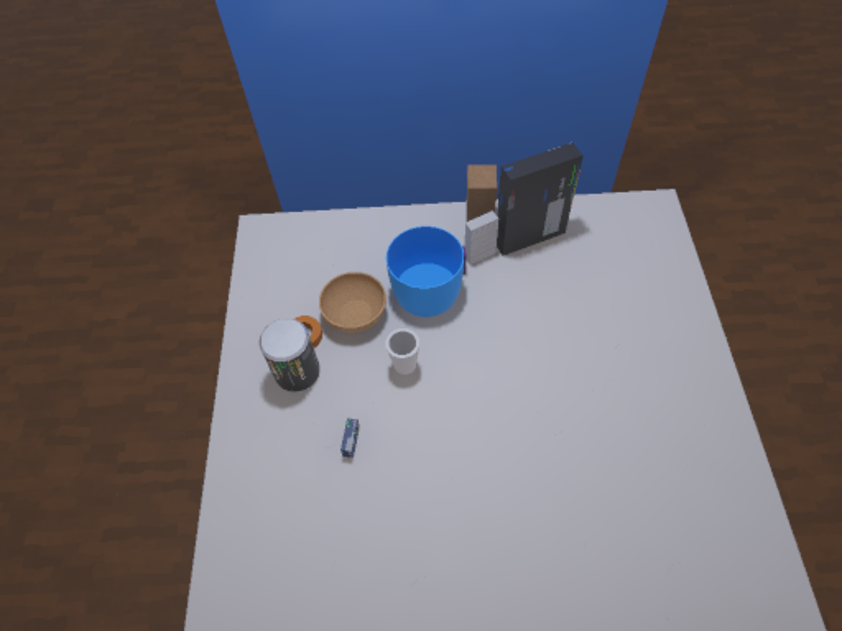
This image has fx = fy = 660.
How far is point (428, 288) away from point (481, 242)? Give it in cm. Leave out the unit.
16.2
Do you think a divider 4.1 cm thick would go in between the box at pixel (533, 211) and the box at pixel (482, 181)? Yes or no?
no
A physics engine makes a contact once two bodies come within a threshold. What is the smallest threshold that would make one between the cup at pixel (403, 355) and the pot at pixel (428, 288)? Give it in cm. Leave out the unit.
6.0
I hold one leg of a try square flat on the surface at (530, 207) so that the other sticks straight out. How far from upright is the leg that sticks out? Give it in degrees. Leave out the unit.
90
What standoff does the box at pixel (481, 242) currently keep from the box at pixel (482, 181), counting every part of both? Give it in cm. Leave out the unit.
3.1
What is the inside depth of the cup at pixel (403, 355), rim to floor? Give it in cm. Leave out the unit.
6.3
